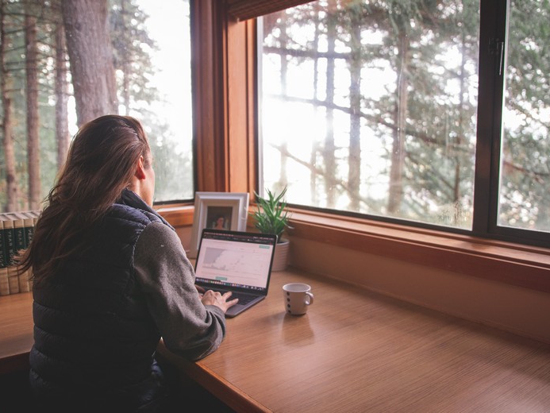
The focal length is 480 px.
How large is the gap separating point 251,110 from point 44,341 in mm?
1715

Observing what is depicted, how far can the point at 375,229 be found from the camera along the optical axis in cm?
186

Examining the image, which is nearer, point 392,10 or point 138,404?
point 138,404

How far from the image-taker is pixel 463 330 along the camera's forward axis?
1.40 meters

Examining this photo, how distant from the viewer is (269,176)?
2578 mm

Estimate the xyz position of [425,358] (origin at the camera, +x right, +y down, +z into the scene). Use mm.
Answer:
(382, 385, 1211)

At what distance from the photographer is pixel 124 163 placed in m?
1.20

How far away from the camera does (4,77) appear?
200cm

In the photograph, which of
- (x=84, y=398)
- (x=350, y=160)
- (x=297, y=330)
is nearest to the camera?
(x=84, y=398)

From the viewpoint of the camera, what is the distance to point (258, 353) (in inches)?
49.4

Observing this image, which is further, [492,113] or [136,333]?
[492,113]

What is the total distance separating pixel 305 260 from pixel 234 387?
3.46ft

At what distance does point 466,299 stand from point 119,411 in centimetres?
105

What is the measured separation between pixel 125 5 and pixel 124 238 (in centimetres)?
159

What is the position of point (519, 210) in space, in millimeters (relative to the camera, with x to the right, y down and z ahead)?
(791, 11, 1549)

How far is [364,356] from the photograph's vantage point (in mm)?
1224

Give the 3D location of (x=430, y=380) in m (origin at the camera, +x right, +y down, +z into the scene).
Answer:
(0.36, 0.40, 1.10)

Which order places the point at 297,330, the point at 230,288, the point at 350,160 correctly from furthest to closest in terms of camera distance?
the point at 350,160 > the point at 230,288 > the point at 297,330

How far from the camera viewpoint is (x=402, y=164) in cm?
192

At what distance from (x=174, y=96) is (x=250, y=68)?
0.43m

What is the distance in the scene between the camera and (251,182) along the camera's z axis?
2.60 m

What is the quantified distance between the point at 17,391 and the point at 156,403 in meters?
0.74

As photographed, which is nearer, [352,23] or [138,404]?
[138,404]
